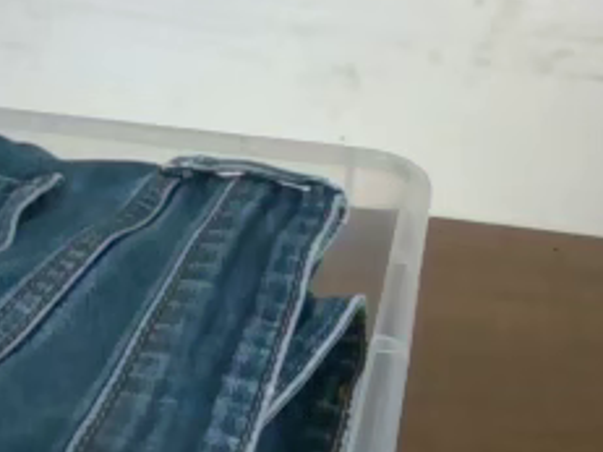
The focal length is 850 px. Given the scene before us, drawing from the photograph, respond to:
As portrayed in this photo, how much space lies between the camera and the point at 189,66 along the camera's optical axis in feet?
2.05

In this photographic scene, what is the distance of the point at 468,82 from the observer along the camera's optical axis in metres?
0.60

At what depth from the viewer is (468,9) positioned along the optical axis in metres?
0.58

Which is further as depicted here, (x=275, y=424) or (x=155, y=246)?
(x=155, y=246)

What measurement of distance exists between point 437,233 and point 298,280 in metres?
0.37

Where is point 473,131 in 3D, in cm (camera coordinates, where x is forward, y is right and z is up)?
(61.0, 12.3, 6.6)

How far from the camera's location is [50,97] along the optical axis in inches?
25.62

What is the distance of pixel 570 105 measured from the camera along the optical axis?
0.59 meters

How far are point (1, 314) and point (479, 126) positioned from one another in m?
0.44

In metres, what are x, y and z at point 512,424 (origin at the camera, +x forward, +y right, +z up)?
(0.404, 0.103, -0.097)

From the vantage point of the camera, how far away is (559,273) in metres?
0.56

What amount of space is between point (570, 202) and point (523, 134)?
0.06 metres

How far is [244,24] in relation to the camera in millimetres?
606

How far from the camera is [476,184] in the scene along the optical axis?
0.62 meters

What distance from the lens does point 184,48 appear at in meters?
0.62

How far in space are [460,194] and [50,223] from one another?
409mm

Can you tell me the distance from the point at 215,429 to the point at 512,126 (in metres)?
0.45

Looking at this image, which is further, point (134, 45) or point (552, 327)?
point (134, 45)

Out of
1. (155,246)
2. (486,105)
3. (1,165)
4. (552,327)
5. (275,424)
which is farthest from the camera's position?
(486,105)

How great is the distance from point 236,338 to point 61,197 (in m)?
0.10

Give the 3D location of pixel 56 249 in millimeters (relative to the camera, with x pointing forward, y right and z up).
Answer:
(258, -74, -7)

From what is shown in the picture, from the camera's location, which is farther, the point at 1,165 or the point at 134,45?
the point at 134,45

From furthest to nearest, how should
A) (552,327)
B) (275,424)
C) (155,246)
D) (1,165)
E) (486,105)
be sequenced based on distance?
(486,105)
(552,327)
(1,165)
(155,246)
(275,424)
